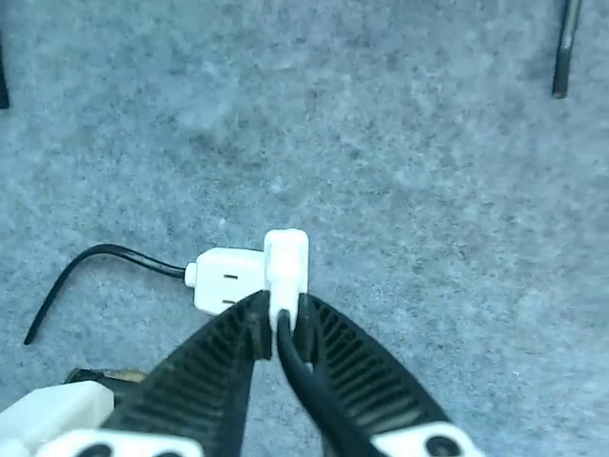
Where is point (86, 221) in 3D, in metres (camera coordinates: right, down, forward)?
(-0.117, -0.004, 0.220)

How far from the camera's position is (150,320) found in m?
0.225

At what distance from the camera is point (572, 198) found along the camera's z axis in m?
0.177

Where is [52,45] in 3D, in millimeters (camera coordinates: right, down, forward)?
(-124, -87, 202)

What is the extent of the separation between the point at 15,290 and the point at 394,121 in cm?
22.0

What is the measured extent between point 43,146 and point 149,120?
6.0 centimetres

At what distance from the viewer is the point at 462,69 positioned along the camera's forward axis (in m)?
0.173

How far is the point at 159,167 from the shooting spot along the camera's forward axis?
0.206 meters

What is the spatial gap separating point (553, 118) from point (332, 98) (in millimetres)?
89

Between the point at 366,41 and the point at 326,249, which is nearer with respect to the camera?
the point at 366,41

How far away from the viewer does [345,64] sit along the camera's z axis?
0.592 ft

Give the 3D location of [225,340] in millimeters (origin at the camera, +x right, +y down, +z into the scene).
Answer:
(-22, 27, 105)

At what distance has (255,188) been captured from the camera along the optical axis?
19.9cm

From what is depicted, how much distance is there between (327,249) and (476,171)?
7.3 centimetres

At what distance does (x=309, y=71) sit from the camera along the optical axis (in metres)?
0.184

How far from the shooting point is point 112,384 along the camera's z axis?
22.4 centimetres

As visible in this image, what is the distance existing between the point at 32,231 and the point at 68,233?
21 millimetres

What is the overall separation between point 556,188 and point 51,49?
235 mm

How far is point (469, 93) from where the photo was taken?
0.573ft

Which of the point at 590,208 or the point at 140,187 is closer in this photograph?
the point at 590,208
